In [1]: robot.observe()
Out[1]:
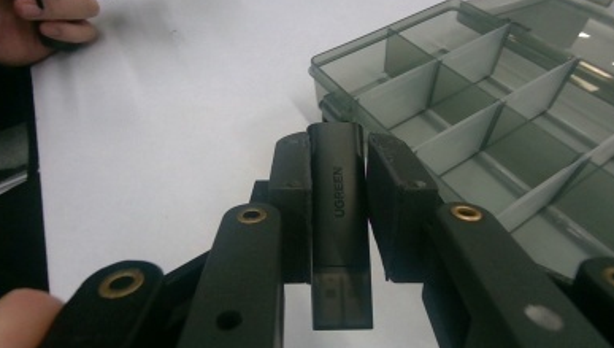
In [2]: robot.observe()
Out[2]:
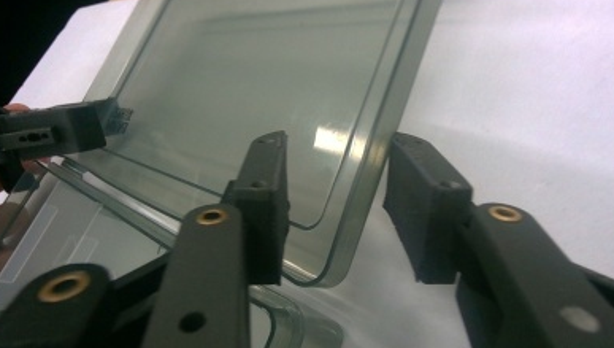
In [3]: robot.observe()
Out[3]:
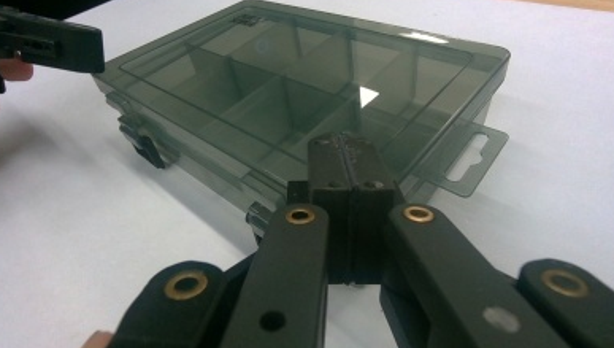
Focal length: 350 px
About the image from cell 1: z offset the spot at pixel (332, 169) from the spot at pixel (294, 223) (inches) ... 1
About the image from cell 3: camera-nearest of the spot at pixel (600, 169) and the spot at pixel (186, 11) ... spot at pixel (600, 169)
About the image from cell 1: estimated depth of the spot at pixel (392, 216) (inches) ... 3
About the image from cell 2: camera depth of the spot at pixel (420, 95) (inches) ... 5
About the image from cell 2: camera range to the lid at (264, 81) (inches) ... 7
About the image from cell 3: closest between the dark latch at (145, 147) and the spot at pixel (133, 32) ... dark latch at (145, 147)
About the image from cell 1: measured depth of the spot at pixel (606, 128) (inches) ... 8
